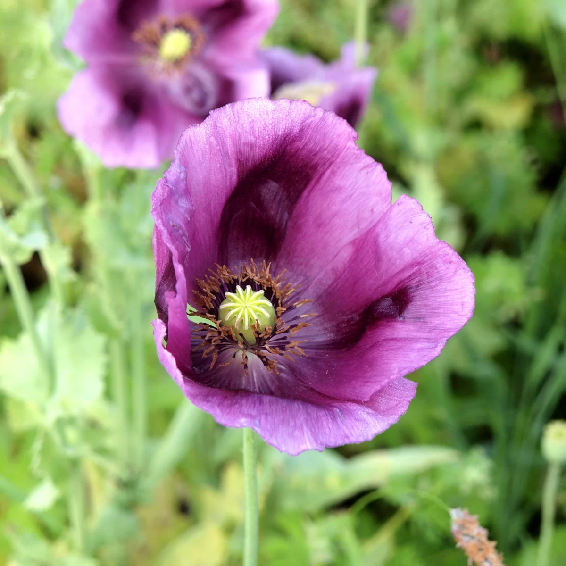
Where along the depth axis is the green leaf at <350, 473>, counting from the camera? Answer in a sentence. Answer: The green leaf at <350, 473> sits about 0.454 metres away.
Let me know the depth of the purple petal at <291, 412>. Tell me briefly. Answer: Roughly 0.248 metres.
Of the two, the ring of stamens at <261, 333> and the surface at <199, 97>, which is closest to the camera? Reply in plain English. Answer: The ring of stamens at <261, 333>, by the look of it.
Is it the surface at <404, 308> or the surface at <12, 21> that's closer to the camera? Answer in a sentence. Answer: The surface at <404, 308> is in front.
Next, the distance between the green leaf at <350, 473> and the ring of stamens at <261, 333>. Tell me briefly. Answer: 0.181 metres
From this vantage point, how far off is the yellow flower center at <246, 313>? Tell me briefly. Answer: 0.285 metres from the camera.
